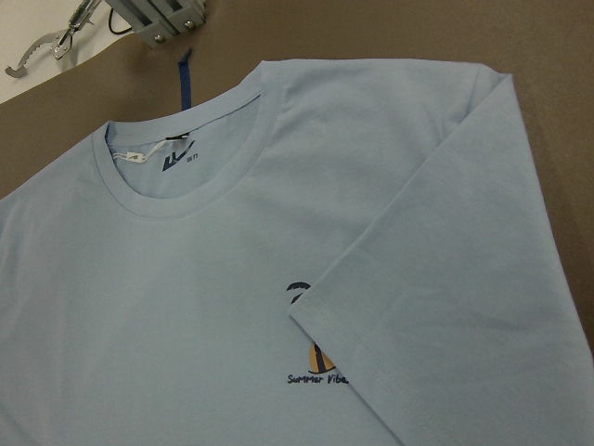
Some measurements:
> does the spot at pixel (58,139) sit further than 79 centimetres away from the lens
No.
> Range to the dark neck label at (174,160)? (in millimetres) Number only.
362
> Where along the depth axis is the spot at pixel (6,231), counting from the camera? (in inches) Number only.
16.5
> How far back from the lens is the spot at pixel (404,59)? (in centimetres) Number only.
30.4
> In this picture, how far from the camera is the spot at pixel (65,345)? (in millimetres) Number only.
349
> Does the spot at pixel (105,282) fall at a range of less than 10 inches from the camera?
No.
